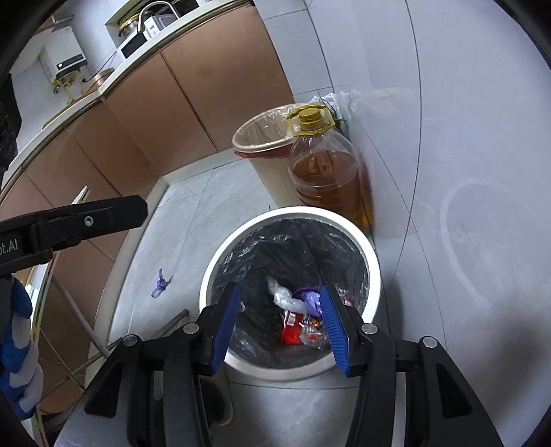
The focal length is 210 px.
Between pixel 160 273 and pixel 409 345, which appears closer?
pixel 409 345

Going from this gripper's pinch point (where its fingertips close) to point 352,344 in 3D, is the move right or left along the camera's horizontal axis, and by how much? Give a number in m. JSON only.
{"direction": "right", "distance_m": 0.026}

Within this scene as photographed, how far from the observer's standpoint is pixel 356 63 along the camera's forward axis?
0.226 metres

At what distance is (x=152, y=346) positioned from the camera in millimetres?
65

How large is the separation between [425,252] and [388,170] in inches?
5.52

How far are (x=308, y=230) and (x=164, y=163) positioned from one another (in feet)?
3.552

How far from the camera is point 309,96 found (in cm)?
60.8

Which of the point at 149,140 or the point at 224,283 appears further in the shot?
the point at 149,140

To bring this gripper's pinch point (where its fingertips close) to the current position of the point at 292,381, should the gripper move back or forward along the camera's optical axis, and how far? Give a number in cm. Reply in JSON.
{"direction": "forward", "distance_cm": 5.6}

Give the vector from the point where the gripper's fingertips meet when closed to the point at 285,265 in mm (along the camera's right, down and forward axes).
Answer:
(9, 21, 259)

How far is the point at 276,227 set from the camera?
0.342m

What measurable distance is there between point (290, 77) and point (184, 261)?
752mm

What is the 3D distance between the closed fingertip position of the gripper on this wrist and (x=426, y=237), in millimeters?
152

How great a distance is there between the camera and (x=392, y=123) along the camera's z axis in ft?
0.626

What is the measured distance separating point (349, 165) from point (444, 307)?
34.6 centimetres

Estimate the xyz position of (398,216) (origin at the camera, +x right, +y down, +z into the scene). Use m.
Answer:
(0.167, -0.026, 0.265)

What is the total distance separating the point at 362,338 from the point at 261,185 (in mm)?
819

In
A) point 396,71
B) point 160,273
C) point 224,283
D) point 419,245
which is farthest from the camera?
point 160,273

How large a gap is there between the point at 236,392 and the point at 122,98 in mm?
1308

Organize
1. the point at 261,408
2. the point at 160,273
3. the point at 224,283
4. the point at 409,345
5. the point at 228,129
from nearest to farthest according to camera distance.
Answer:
1. the point at 409,345
2. the point at 224,283
3. the point at 261,408
4. the point at 160,273
5. the point at 228,129

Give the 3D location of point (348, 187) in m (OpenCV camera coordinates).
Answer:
(0.141, -0.095, 0.411)

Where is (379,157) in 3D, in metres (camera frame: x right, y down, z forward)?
(0.160, -0.123, 0.298)

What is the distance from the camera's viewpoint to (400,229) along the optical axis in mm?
264

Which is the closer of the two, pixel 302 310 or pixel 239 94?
pixel 302 310

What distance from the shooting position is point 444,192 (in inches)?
4.72

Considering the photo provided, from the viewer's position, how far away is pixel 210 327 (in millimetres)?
78

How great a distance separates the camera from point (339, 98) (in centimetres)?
52.9
